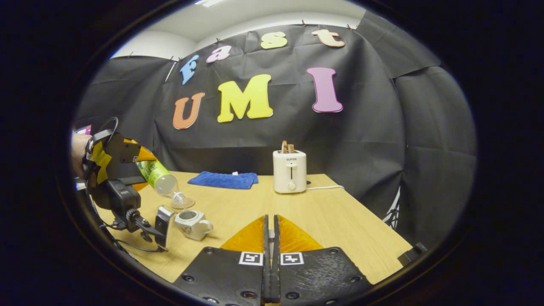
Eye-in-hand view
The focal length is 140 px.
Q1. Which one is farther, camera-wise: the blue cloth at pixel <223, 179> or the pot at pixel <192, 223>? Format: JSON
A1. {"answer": "blue cloth"}

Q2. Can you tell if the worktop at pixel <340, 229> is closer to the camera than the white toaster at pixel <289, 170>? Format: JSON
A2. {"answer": true}

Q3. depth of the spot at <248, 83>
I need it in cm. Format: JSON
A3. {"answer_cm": 70.7}

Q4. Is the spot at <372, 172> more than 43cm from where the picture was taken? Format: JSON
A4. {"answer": true}

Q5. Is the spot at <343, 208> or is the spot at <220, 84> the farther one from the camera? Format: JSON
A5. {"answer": "spot at <220, 84>"}

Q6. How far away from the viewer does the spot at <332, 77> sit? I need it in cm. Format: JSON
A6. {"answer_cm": 55.0}

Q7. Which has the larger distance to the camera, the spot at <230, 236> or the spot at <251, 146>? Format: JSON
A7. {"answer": "spot at <251, 146>"}

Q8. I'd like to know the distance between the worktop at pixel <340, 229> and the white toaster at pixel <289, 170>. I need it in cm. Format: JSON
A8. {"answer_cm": 29.5}

